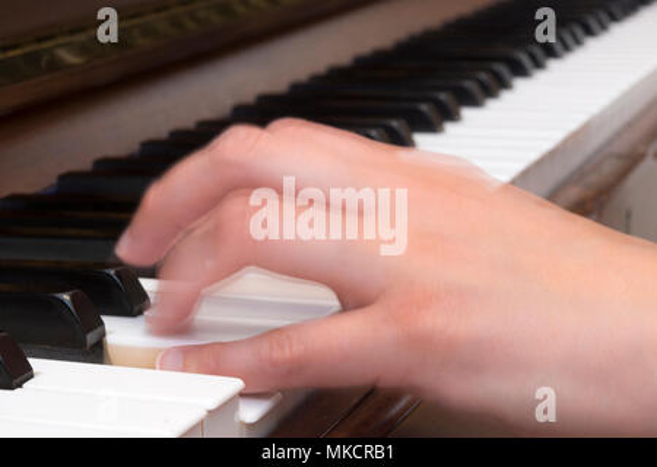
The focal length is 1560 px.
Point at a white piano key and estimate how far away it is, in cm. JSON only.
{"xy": [146, 388], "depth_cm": 34.8}
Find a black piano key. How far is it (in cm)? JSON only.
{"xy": [345, 123], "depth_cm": 58.1}
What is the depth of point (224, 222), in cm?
37.9
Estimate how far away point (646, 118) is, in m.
0.696
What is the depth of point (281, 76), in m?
0.685
